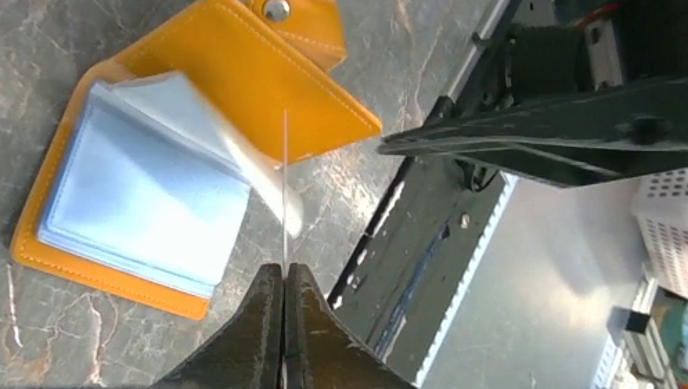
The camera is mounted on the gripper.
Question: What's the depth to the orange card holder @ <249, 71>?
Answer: 8.9 inches from the camera.

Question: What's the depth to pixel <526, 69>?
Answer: 17.6 inches from the camera.

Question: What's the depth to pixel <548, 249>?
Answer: 23.5 inches from the camera.

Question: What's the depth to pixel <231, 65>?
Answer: 8.8 inches from the camera.

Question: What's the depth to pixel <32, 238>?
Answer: 8.7 inches from the camera.

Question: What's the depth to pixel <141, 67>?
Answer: 9.2 inches from the camera.

